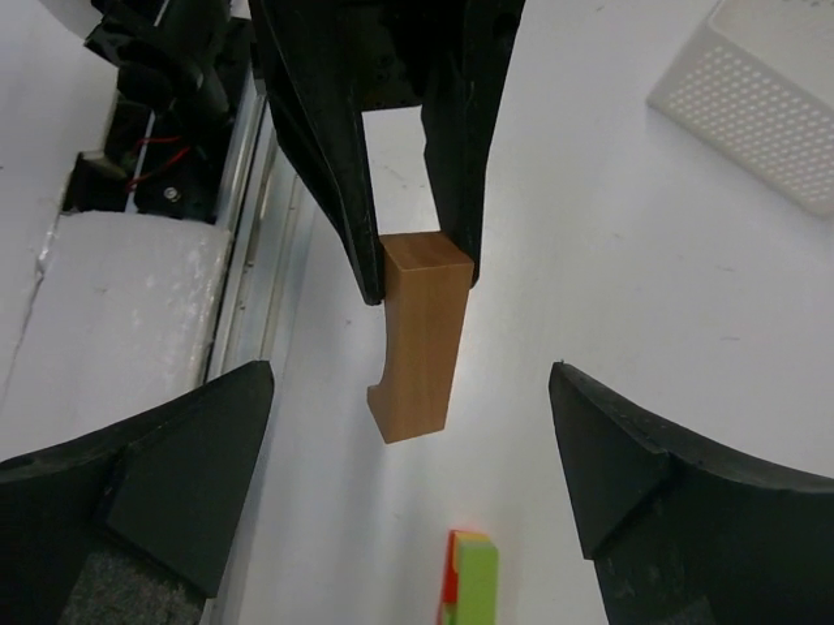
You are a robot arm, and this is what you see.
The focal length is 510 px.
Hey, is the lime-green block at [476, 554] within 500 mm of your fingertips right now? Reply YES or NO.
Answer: YES.
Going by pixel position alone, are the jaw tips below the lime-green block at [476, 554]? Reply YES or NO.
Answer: NO.
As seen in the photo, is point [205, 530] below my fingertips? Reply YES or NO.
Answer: YES.
